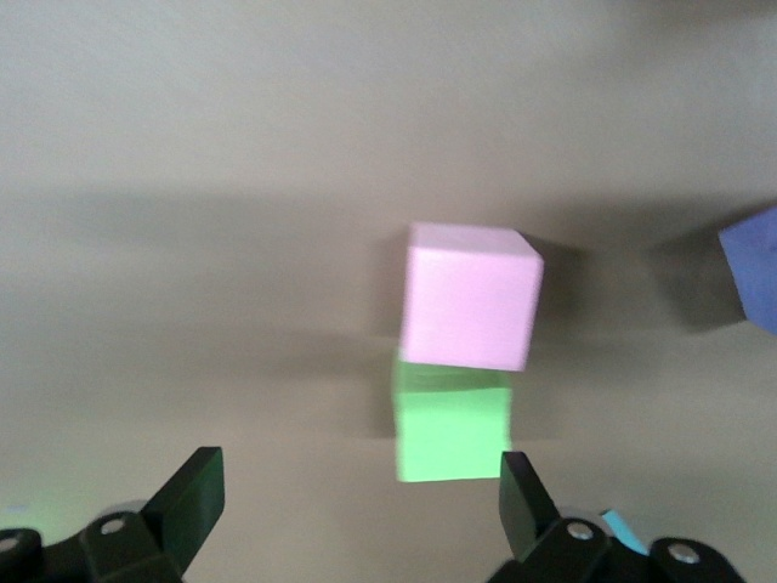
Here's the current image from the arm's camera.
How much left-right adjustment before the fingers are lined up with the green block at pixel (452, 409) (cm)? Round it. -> Roughly 4 centimeters to the right.
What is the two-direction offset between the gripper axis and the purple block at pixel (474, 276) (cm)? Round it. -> The alignment correction needed for the purple block at pixel (474, 276) in the gripper frame is 5 centimeters to the right and 7 centimeters up.
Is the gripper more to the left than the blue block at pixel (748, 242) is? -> Yes
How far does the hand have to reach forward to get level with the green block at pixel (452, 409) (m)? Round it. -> Something like 0.07 meters.
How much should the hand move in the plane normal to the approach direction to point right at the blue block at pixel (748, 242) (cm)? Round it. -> The sideways and vertical offset from the gripper's axis to the blue block at pixel (748, 242) is 20 centimeters to the right and 8 centimeters up.
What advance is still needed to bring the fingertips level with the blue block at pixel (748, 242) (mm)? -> 86 millimeters in the pointing direction.
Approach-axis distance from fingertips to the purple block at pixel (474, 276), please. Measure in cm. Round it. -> 5 centimeters in the pointing direction.
